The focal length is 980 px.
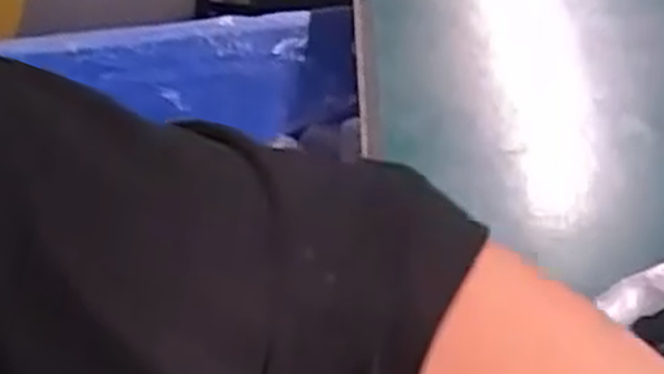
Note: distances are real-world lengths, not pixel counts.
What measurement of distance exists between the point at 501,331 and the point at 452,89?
0.880ft

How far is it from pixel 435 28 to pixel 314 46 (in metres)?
0.30

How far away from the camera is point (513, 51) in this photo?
1.800 feet

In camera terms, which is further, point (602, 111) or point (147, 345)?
point (602, 111)

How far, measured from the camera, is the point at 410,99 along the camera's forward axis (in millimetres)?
543

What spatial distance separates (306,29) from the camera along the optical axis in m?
0.84

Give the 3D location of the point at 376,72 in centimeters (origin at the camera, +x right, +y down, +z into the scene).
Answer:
(2.6, -6.6, 56.7)

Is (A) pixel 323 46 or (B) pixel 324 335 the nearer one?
(B) pixel 324 335

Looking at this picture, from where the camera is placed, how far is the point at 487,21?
0.57 m

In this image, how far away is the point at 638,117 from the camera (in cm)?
50.7

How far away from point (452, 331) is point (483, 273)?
0.02 metres

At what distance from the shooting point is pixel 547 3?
57.6 centimetres

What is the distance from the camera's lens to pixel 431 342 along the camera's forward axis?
11.50 inches

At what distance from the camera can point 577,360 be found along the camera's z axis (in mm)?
283

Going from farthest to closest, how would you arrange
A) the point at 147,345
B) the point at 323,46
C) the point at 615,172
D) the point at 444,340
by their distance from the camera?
the point at 323,46 > the point at 615,172 > the point at 444,340 > the point at 147,345

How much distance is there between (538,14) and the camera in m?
0.57

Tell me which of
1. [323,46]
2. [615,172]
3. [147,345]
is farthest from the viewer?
[323,46]

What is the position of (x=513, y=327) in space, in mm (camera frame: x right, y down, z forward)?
(54, 42, 291)

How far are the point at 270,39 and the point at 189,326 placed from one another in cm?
57.3

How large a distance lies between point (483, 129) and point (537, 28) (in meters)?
0.09

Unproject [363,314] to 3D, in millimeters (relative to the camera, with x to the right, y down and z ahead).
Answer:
(10, 38, 294)

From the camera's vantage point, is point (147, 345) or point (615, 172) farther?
point (615, 172)
